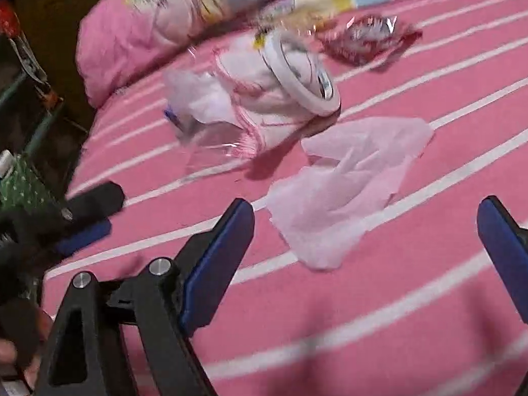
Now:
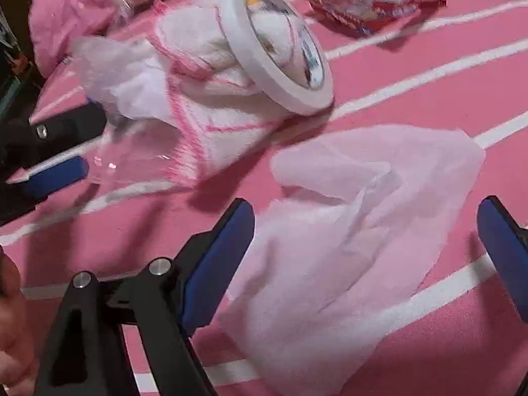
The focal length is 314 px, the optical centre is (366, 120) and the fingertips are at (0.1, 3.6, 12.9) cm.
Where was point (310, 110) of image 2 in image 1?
[326, 113]
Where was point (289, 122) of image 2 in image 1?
[312, 122]
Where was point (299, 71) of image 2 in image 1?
[317, 88]
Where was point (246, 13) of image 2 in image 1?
[282, 54]
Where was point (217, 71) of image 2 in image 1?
[265, 90]
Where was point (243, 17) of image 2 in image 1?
[281, 56]
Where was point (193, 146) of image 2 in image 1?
[253, 134]
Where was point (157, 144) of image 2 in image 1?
[220, 142]
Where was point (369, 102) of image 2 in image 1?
[363, 106]
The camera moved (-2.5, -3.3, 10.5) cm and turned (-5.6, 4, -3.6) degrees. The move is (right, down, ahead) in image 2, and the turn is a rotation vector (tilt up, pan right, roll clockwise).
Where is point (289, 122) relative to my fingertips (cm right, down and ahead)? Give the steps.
In image 1: (312, 122)
Lens distortion: small
Without the rotation = (312, 122) rotated by (5.6, -4, 3.6) degrees = (290, 87)
Parallax in y = 87 − 122 = -35 px
Pixels from centre = 87 − 120 = -33 px
Depth = (focal length × move down − pixels from centre × move ahead) ÷ parallax = (314 × (-3.3) − (-33) × 10.5) ÷ (-35) = (-1036.2 − (-346.5)) ÷ (-35) = -689.7 ÷ (-35) = 19.7 cm
Right of the camera ≈ -5.0 cm
Down from the camera ≈ 0.2 cm
Offset = (right, down, depth) − fingertips = (-5.0, 0.2, 19.7) − (0.1, 3.6, 12.9) = (-5.1, -3.4, 6.8) cm
Would the fingertips close on that exact spot? no
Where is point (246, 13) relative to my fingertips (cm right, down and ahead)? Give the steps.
In image 1: (282, 54)
Lens distortion: too large to triangulate
Depth by eye ≈ 15.6 cm
Right of the camera ≈ -6.5 cm
Down from the camera ≈ -5.8 cm
Offset = (right, down, depth) − fingertips = (-6.5, -5.8, 15.6) − (0.1, 3.6, 12.9) = (-6.6, -9.4, 2.7) cm
Would the fingertips close on that exact spot? no
